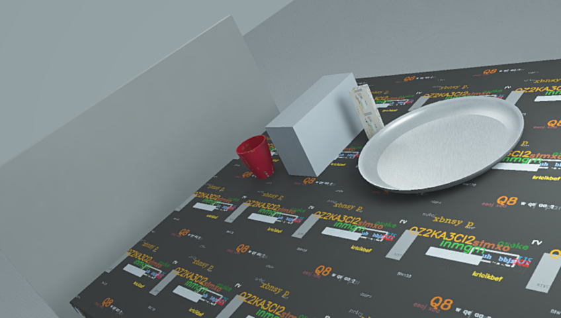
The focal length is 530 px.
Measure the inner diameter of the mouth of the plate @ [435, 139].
10.5 in
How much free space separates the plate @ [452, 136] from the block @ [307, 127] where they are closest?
3.1 in
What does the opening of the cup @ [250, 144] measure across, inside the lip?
2.5 in
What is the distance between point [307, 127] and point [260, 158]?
5.3 in
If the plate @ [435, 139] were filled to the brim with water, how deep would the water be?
0.8 in
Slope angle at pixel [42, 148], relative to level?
90 degrees
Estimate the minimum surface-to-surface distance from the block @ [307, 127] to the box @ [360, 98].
1.6 in
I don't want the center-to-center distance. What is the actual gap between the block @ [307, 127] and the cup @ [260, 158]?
1.4 in
